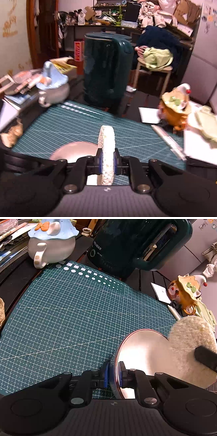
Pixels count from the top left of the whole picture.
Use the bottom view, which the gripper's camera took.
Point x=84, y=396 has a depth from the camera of 6 centimeters.
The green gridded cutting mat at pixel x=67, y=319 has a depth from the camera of 19 centimeters.
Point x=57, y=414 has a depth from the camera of 4 centimeters.
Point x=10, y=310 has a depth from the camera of 15 centimeters.
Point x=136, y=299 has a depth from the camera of 29 centimeters.
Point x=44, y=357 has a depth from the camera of 15 centimeters.
